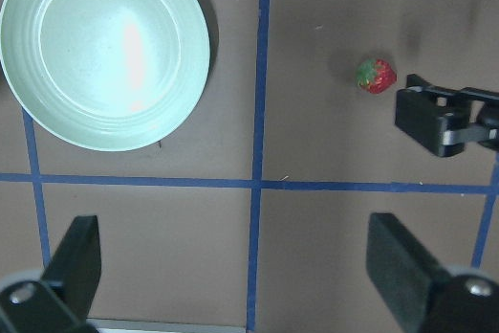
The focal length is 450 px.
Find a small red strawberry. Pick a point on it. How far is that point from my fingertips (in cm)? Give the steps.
Where the fingertips would meet: at (233, 222), depth ≈ 15.9 cm
Small red strawberry: at (377, 77), depth ≈ 39.7 cm
Forward = object depth − fingertip depth = 39.7 − 15.9 = 23.8 cm
Right of the fingertips ≈ 14.5 cm
Down from the fingertips ≈ -7.2 cm
Straight-line distance = √(forward² + right² + down²) = √(23.8² + 14.5² + (-7.2)²) = 28.8 cm
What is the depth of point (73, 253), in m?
0.118
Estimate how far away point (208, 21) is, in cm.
42.0
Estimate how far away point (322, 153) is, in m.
0.453
